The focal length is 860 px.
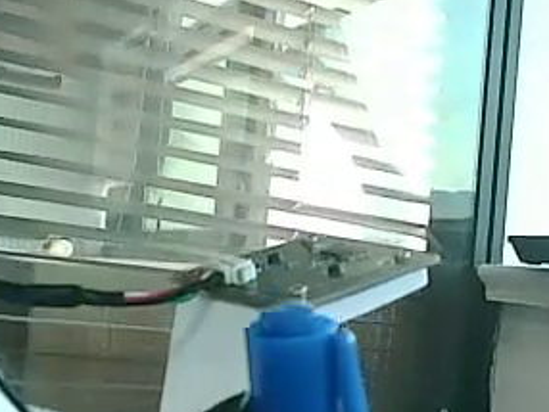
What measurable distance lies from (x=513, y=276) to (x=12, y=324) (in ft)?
1.185

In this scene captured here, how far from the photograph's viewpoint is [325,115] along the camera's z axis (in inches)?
27.53

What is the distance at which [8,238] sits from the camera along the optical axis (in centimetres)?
61.0

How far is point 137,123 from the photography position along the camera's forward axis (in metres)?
0.648

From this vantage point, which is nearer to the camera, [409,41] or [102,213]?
[102,213]

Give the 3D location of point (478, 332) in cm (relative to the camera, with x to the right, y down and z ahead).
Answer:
(17.3, 10.7, 71.5)

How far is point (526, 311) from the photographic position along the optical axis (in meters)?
0.661

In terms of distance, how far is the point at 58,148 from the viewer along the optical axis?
0.628 meters

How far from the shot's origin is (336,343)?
0.118 meters

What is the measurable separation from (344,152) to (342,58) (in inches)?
2.98

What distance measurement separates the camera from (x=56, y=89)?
630 millimetres

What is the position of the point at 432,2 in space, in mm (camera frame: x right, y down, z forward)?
(135, -172, 739)

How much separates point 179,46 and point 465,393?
0.361m

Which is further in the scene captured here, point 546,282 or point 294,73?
point 294,73

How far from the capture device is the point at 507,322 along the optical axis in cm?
68.3

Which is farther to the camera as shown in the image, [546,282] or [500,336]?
[500,336]

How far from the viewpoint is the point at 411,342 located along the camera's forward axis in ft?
2.286

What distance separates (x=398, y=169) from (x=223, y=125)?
5.99 inches

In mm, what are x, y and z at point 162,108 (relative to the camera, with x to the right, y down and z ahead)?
(-82, -71, 655)

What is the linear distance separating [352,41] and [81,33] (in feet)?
0.695

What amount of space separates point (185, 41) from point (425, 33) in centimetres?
20.7
